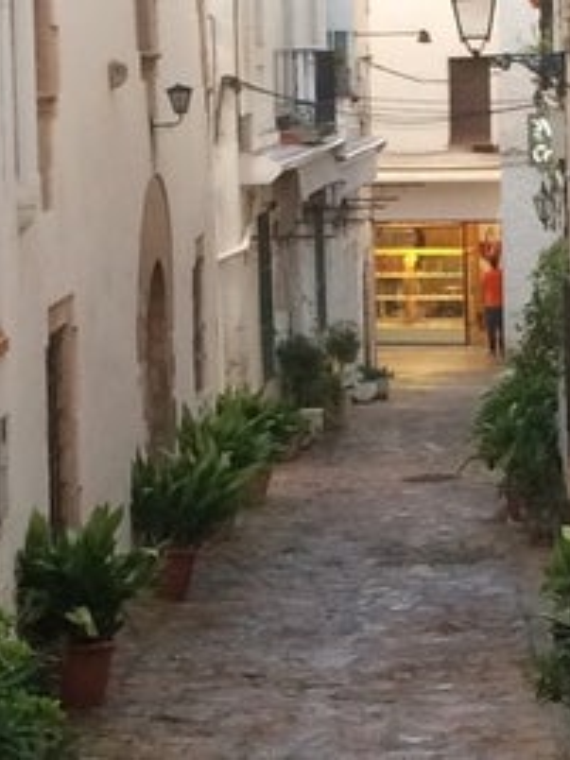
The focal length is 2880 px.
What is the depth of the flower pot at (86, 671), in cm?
1453.1
